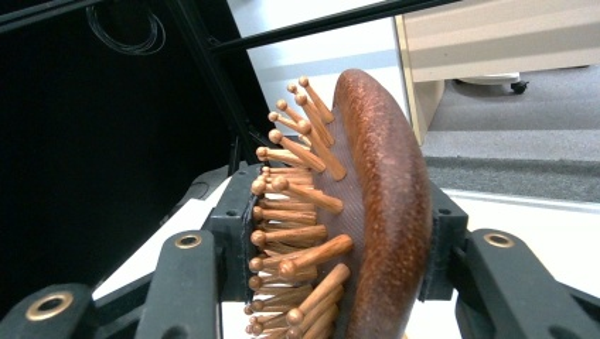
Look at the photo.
depth to the spot at x=487, y=67: 111.0 cm
3D dist the spot at x=446, y=229 to the brush @ x=368, y=212: 2.7 cm
the spot at x=79, y=28–the spot at x=487, y=67 distance: 145.8 cm
range the spot at x=61, y=58 to the spot at x=132, y=23: 29.5 cm
distance from camera to the brush @ x=368, y=212: 6.6 cm
